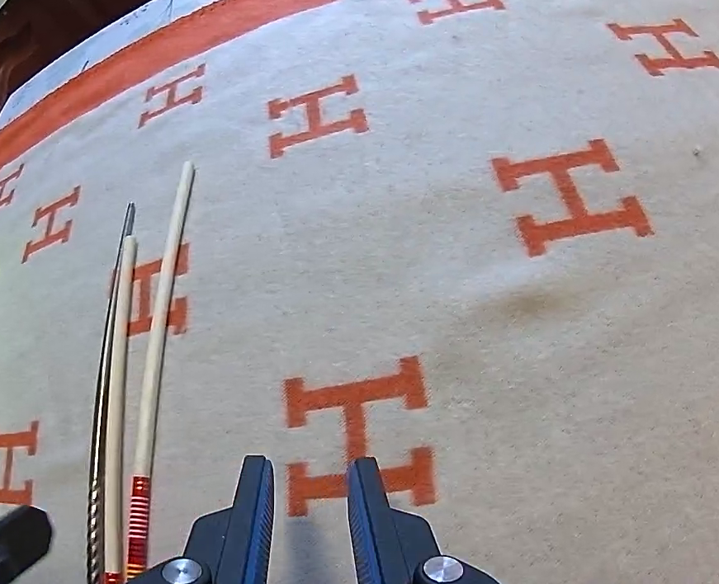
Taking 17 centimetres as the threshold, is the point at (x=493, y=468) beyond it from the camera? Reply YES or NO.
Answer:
NO
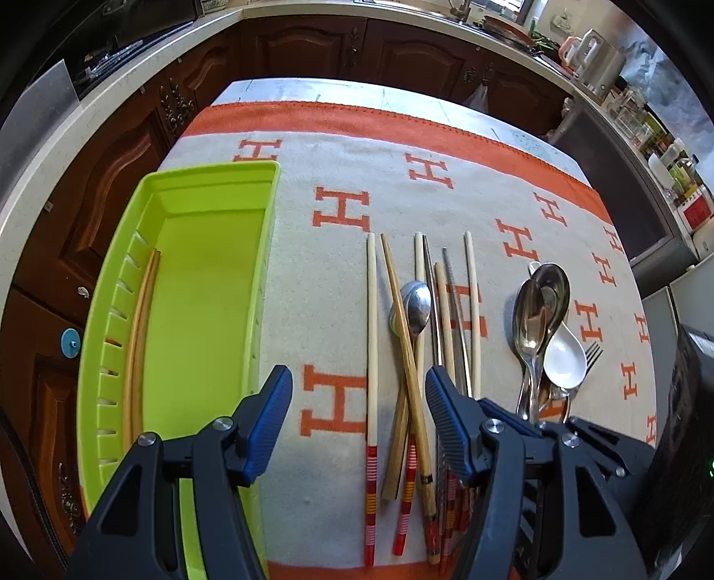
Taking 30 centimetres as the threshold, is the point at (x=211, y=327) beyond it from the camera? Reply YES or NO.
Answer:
NO
